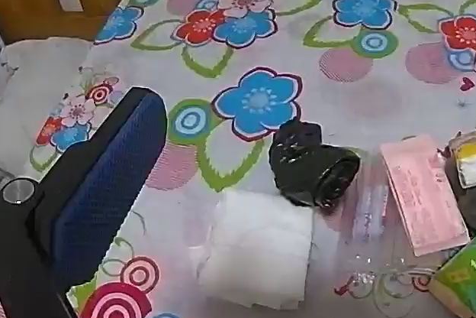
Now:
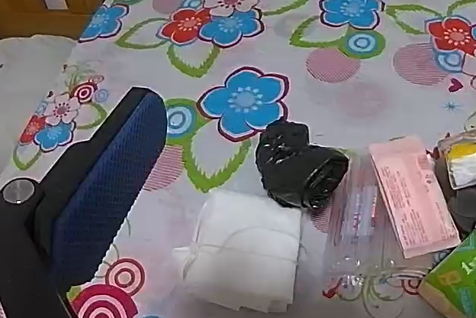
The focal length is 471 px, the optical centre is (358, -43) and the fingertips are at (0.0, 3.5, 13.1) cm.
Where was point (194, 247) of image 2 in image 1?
[208, 246]
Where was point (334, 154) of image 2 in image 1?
[346, 153]
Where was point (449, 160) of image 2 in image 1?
[459, 159]
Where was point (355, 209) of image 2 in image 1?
[366, 208]
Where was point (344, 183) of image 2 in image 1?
[355, 182]
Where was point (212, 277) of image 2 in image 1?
[225, 276]
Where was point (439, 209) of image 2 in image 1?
[449, 207]
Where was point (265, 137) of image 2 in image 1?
[278, 136]
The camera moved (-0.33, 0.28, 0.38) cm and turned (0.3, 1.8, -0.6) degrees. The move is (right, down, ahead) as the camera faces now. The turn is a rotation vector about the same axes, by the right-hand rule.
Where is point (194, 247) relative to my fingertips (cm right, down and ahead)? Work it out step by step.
In image 1: (208, 246)
Lens distortion: too large to triangulate
Depth by eye ≈ 24.9 cm
Right of the camera ≈ -10.6 cm
Down from the camera ≈ 18.7 cm
Offset = (right, down, depth) - fingertips = (-10.6, 18.7, 24.9) - (0.0, 3.5, 13.1) = (-10.6, 15.2, 11.8) cm
Is that point where the fingertips would close? no
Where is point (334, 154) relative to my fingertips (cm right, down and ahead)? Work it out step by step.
In image 1: (346, 153)
Lens distortion: too large to triangulate
Depth by eye ≈ 30.1 cm
Right of the camera ≈ -1.6 cm
Down from the camera ≈ 13.3 cm
Offset = (right, down, depth) - fingertips = (-1.6, 13.3, 30.1) - (0.0, 3.5, 13.1) = (-1.6, 9.8, 17.0) cm
Is that point where the fingertips would close? no
